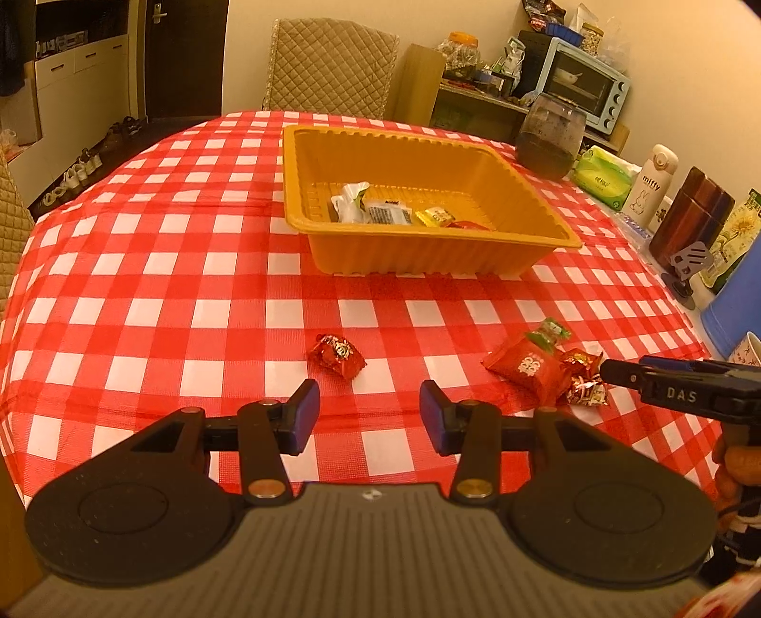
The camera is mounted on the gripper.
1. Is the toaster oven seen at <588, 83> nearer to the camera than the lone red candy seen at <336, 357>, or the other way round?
The lone red candy.
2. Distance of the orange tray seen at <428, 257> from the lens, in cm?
29.5 cm.
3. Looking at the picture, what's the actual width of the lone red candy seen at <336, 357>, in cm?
2.2 cm.
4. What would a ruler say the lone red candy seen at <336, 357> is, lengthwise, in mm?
35 mm.
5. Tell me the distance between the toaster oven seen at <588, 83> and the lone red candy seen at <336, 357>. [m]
1.531 m.
